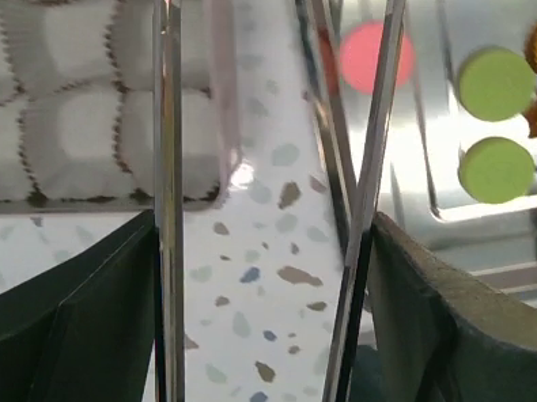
Operator: I'm about to grab the green cookie @ <498, 169>. How wide is it?
[A] 1.8 inches
[B] 1.1 inches
Robot: [A]
Operator: Tell me the distance from the viewpoint to the green cookie @ <498, 169>.
[A] 7.4 inches
[B] 13.0 inches
[C] 22.7 inches
Robot: [B]
